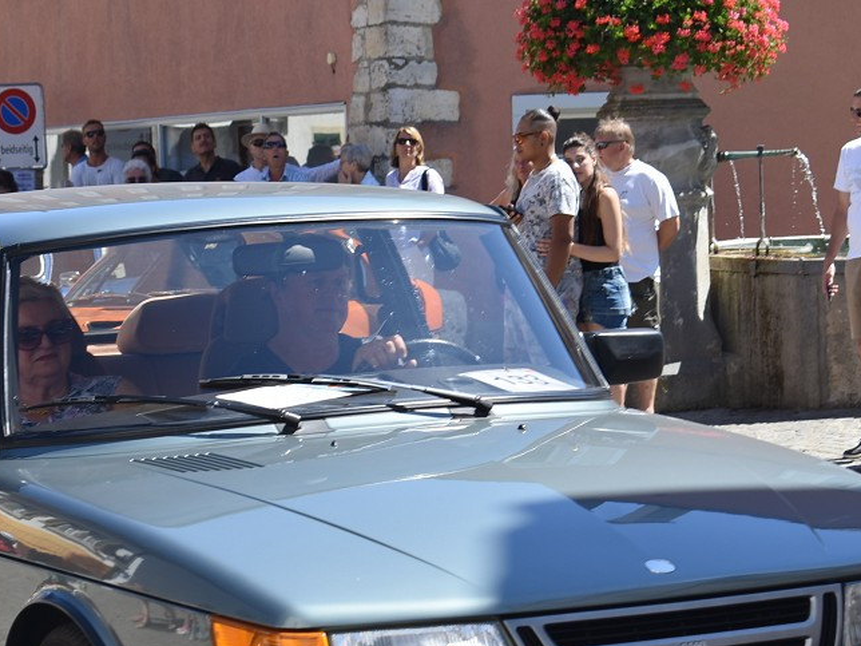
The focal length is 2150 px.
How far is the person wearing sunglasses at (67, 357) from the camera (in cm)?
524.6
